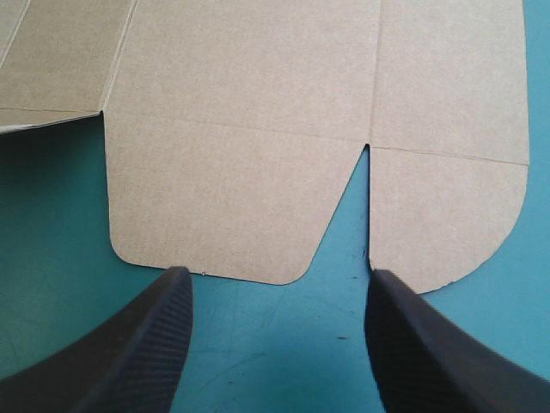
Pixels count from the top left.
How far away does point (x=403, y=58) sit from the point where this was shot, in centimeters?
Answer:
30.2 cm
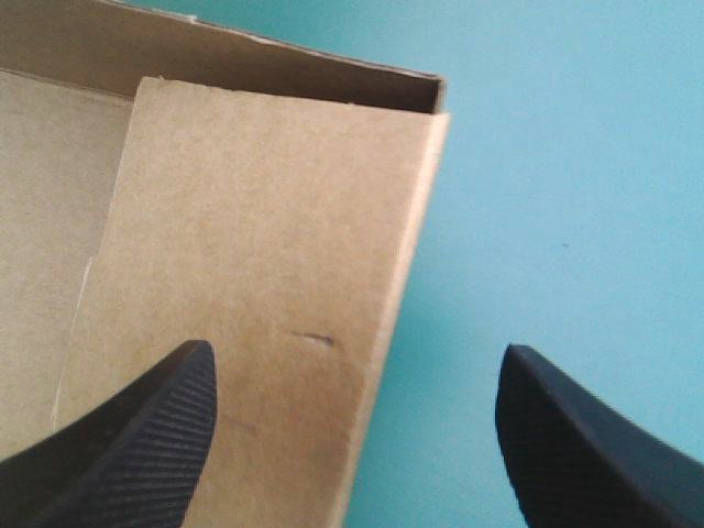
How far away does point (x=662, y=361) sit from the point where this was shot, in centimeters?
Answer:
23.8 cm
